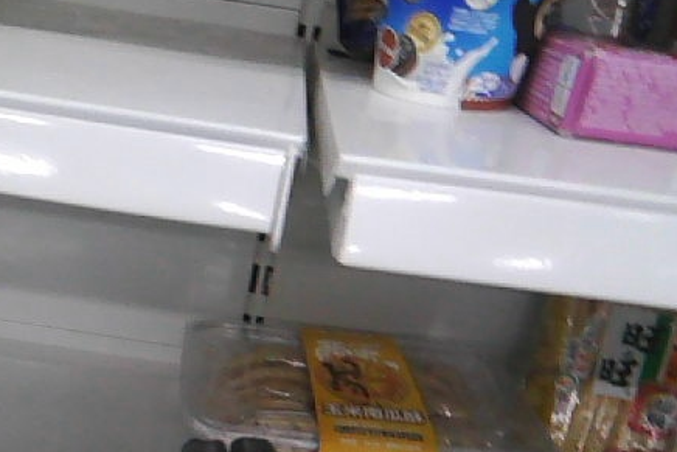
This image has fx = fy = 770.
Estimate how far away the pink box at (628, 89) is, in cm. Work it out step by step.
True size ≈ 3.5 cm
Edges: (621, 141), (634, 49)
Size in pixels = √((634 - 621)² + (141 - 49)²) = 93 px
Depth = focal length · true size / size in pixels = 770 · 3.5 / 93 = 29.0 cm
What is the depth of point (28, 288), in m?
0.69
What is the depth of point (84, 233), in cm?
66.4
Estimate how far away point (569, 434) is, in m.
0.59
